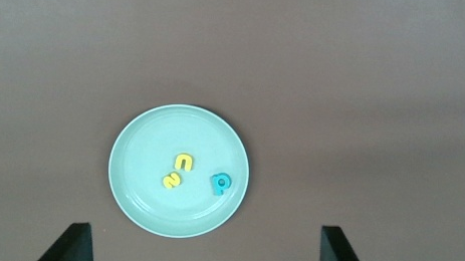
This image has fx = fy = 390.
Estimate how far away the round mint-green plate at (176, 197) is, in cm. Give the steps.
Real size ≈ 19.7 cm
Opposite edges: (108, 171), (248, 171)
Size in pixels = 248 - 108 = 140 px
Distance from the camera = focal length * real size / size in pixels = 390 * 19.7 / 140 = 54.9 cm
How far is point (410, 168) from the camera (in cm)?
58.5
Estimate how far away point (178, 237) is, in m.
0.56
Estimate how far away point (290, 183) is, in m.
0.58
